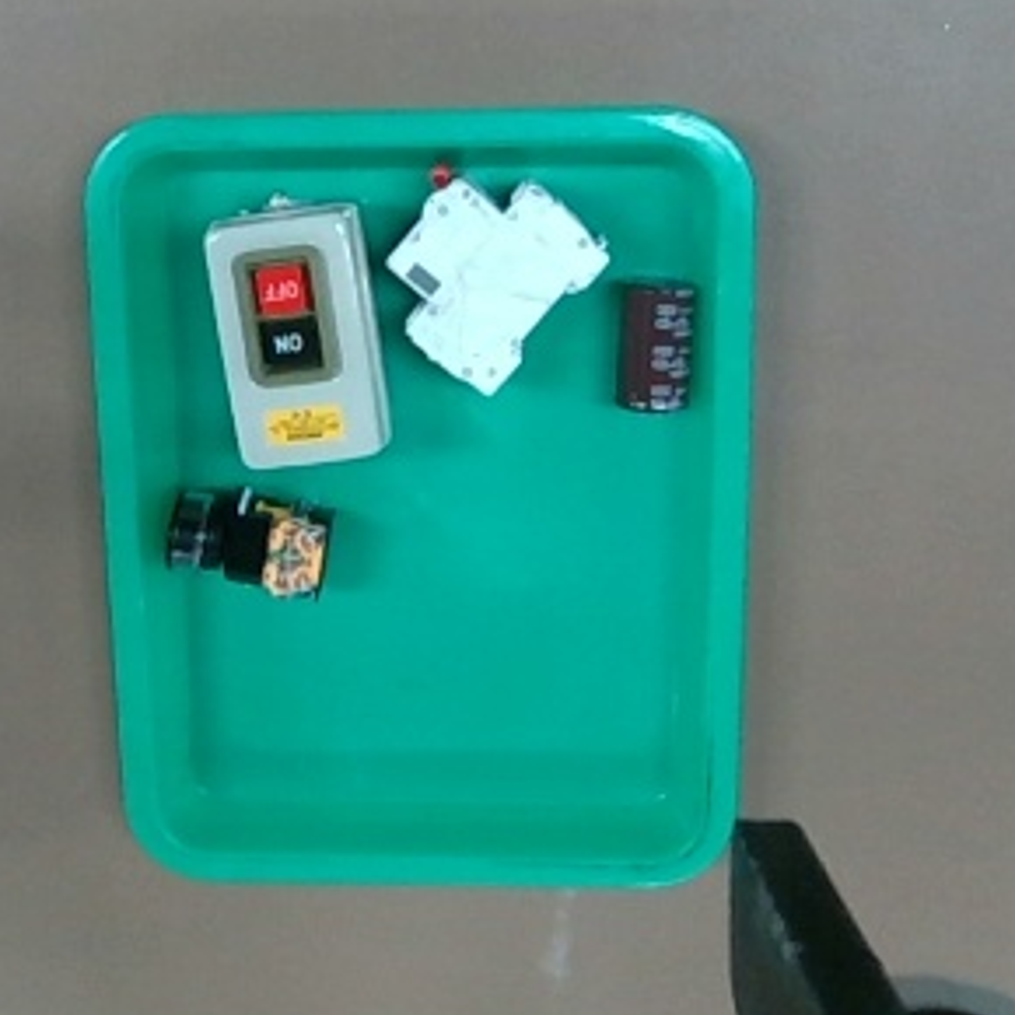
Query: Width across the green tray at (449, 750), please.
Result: 263 mm
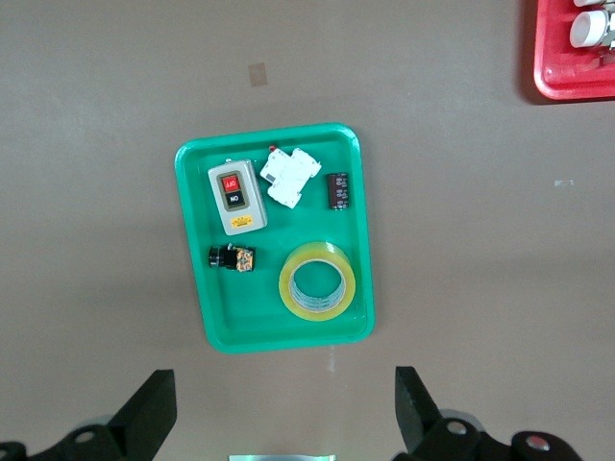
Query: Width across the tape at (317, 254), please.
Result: 109 mm
